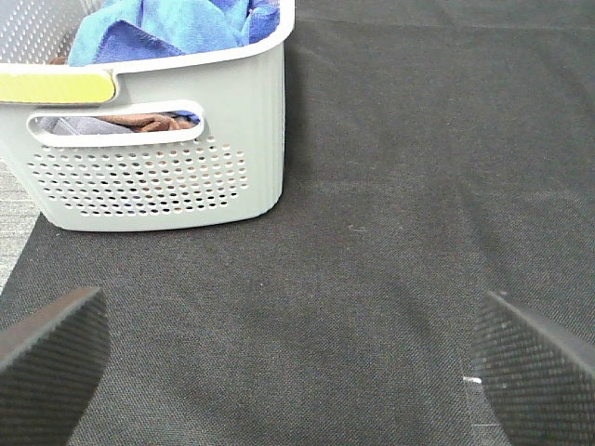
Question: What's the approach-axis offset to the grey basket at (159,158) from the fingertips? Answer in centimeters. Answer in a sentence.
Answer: Only counting the approach direction, the grey basket at (159,158) is forward of the fingertip plane by 25 centimeters.

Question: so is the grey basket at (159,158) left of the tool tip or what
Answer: Yep.

